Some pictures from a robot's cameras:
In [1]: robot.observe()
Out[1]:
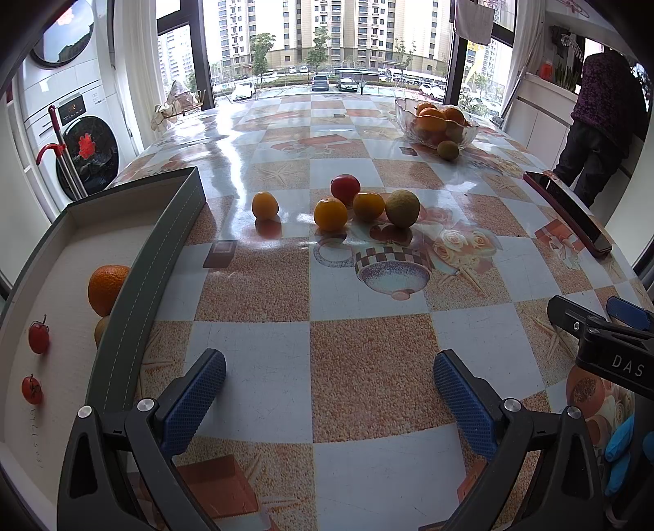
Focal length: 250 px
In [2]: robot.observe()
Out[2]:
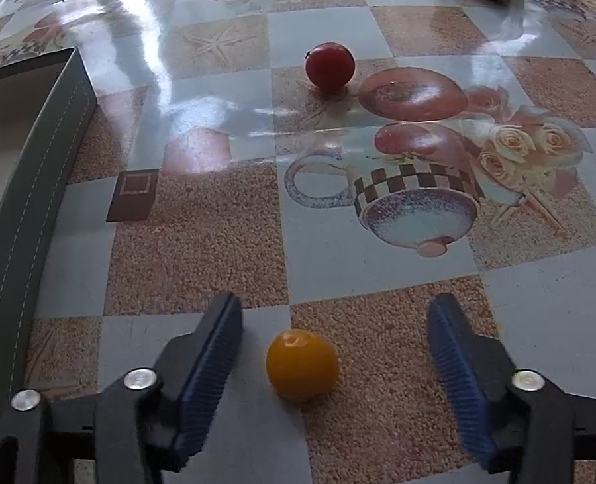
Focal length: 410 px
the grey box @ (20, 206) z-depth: 12.5 centimetres
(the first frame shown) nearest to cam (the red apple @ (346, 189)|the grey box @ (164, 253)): the grey box
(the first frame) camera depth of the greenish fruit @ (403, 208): 16.2 centimetres
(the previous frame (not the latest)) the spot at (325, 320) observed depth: 13.0 centimetres
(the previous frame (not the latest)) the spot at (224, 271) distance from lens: 15.0 centimetres
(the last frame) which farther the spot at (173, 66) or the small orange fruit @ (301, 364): the spot at (173, 66)
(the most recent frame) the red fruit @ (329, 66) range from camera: 17.1 centimetres
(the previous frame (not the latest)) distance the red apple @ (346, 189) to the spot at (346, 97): 46.2 centimetres
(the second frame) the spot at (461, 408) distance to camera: 8.3 centimetres
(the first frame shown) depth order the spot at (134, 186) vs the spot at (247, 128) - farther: the spot at (247, 128)
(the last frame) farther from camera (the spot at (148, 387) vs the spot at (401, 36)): the spot at (401, 36)
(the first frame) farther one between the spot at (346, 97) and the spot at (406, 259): the spot at (346, 97)
